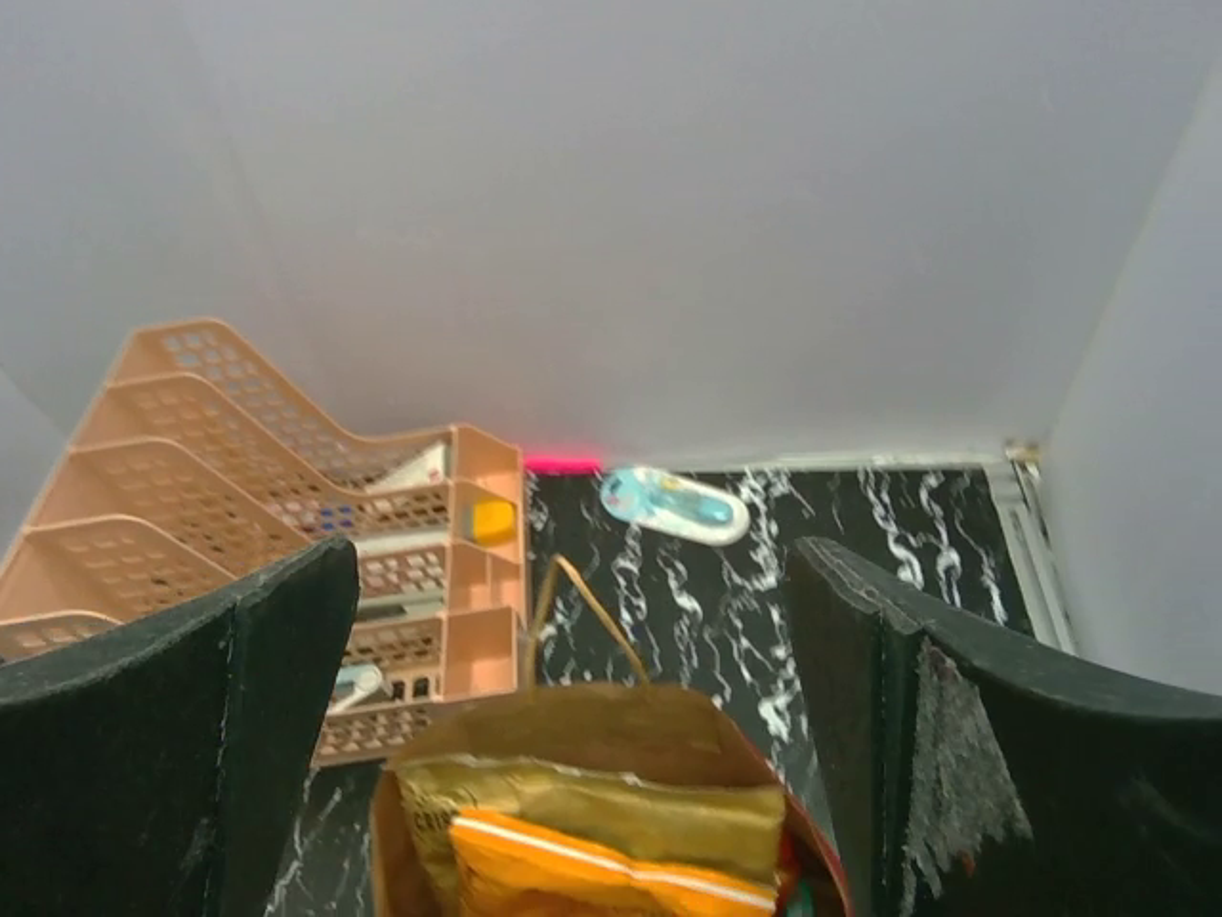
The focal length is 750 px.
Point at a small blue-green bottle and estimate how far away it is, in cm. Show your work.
Position in the image: (673, 503)
Edge pixels: (602, 483), (747, 526)
Apparent size = sqrt((747 - 602)^2 + (526 - 483)^2) = 151 px
Real size ≈ 17.1 cm
Distance = focal length * real size / apparent size = 750 * 17.1 / 151 = 84.9 cm
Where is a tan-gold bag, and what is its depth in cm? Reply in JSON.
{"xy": [611, 812], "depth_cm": 39.1}
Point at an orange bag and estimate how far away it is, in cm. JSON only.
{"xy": [611, 883], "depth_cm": 37.8}
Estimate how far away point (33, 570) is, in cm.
52.6
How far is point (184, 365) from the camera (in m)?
0.722
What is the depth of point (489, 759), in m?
0.399
